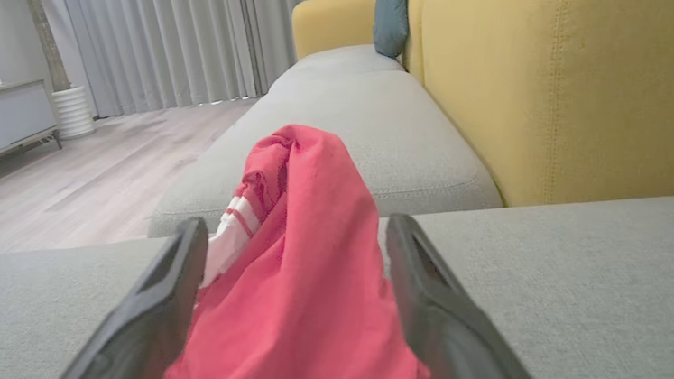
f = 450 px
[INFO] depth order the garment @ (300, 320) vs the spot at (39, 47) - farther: The spot at (39, 47).
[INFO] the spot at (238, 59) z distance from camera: 373.0 centimetres.
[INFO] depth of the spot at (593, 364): 25.8 centimetres.
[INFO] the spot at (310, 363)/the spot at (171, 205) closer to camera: The spot at (310, 363).
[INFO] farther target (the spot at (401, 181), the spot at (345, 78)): The spot at (345, 78).
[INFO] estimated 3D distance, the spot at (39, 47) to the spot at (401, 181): 368.5 centimetres.
